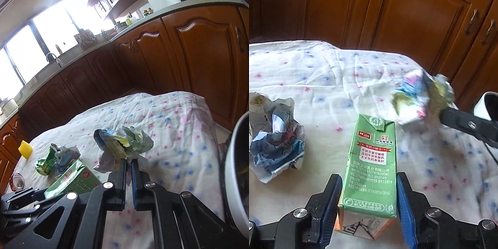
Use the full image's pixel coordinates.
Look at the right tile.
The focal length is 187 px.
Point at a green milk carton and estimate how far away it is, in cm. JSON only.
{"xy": [371, 165], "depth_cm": 11.6}
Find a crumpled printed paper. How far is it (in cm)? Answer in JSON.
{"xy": [274, 134], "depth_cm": 13.1}
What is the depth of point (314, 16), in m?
0.85
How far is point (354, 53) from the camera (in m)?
0.32
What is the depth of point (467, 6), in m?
0.47
